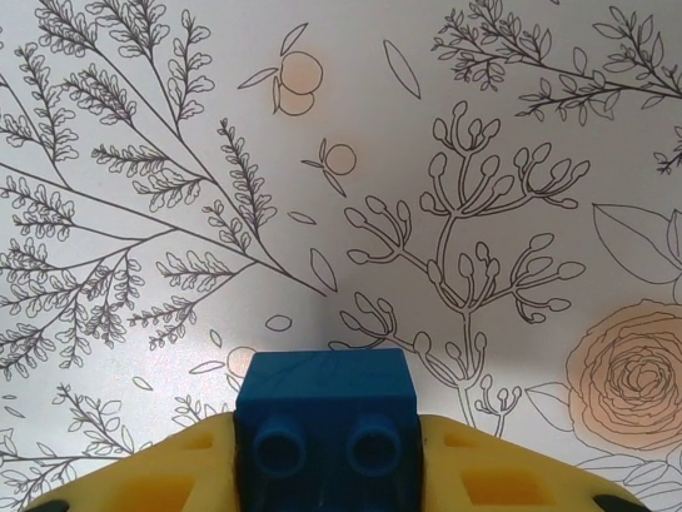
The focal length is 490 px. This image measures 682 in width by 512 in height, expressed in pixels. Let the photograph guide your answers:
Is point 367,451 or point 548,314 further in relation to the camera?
point 548,314

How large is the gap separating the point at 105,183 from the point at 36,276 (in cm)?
3.1

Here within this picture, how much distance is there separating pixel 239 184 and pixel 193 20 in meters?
0.036

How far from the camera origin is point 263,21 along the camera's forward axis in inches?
4.07

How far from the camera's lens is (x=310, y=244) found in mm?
114

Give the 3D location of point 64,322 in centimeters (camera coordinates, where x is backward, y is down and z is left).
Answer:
(-12.0, 1.7, 7.0)

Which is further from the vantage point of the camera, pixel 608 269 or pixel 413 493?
pixel 608 269

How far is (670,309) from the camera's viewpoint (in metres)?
0.114

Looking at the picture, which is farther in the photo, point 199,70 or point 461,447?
point 199,70

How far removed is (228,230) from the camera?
4.48 inches

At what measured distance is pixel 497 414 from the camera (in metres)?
0.122

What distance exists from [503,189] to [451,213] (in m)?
0.013

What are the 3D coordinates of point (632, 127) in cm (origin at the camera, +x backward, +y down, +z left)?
(-10.6, -2.8, -6.2)

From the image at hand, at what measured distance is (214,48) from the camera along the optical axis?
0.105m

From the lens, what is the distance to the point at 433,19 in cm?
10.2

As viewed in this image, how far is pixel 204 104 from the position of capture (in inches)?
4.24

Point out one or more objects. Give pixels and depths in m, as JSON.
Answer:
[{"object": "blue lego brick", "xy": [325, 437], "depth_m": 0.085}]

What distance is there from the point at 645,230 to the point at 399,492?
0.078m
